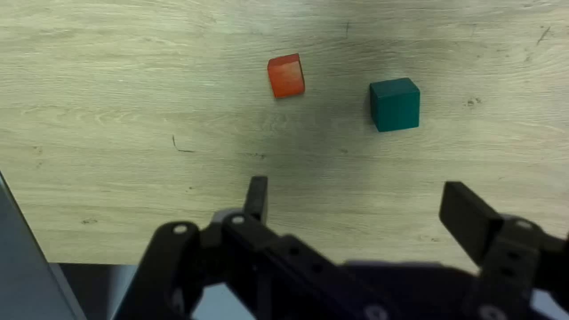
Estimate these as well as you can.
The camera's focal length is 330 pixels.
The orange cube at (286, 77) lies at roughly 40.3 cm from the camera.
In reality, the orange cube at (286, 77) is 4.2 cm wide.
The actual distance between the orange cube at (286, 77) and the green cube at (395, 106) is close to 13.6 cm.
